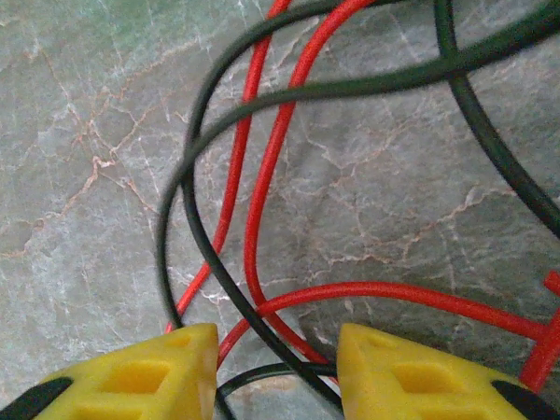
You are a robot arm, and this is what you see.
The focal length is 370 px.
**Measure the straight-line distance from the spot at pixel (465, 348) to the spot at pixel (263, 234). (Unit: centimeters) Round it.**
About 6cm

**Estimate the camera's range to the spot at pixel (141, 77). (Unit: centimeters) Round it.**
About 13cm

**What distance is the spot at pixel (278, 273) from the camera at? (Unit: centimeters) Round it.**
About 11cm

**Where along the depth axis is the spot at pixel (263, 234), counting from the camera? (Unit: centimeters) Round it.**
About 11cm

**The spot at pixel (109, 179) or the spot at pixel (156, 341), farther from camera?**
The spot at pixel (109, 179)

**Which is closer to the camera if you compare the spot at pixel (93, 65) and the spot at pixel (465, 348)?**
The spot at pixel (465, 348)

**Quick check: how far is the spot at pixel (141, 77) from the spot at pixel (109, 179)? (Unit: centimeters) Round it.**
About 4cm

